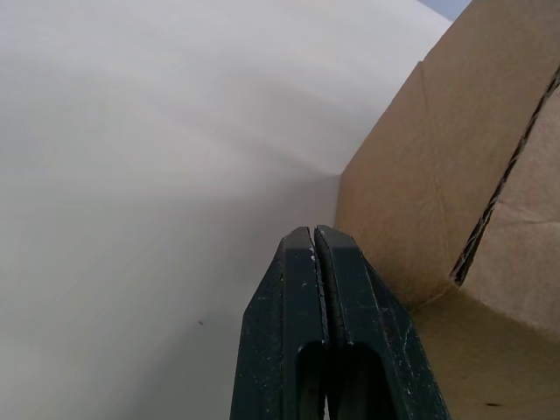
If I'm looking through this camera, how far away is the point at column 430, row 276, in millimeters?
65 millimeters
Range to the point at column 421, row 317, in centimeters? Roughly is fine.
6 centimeters
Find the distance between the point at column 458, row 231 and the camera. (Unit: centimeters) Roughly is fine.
6 centimeters
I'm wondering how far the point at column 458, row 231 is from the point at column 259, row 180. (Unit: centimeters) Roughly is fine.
10 centimeters
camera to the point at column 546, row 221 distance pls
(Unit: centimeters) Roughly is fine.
6 centimeters
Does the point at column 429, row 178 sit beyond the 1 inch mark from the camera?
Yes
